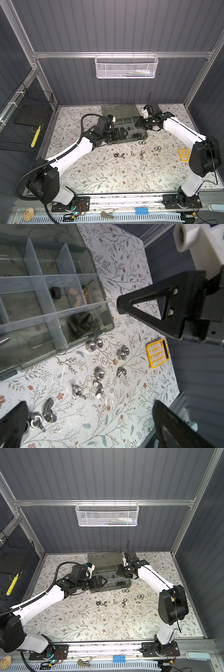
- camera-to-spot at (66,423) distance: 0.248 m
- depth diff the spot at (214,438) - the spot at (12,395): 0.451 m
- the yellow calculator at (158,352) observed depth: 0.544 m
- the spot at (67,293) depth value: 0.289 m
- the spot at (54,308) camera range: 0.204 m
- camera range to the spot at (6,294): 0.199 m
- Distance (the yellow calculator at (158,352), the spot at (54,308)): 0.452 m
